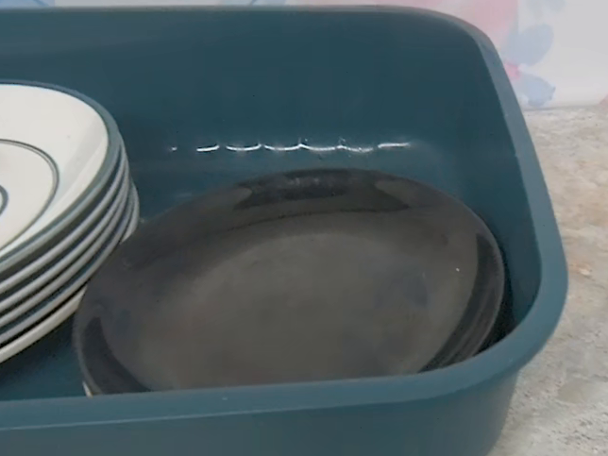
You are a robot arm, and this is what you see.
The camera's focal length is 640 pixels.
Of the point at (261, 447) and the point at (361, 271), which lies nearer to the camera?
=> The point at (261, 447)
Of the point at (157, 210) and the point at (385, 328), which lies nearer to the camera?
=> The point at (385, 328)
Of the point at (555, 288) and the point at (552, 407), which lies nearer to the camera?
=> The point at (555, 288)
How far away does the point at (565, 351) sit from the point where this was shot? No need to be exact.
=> 244 mm
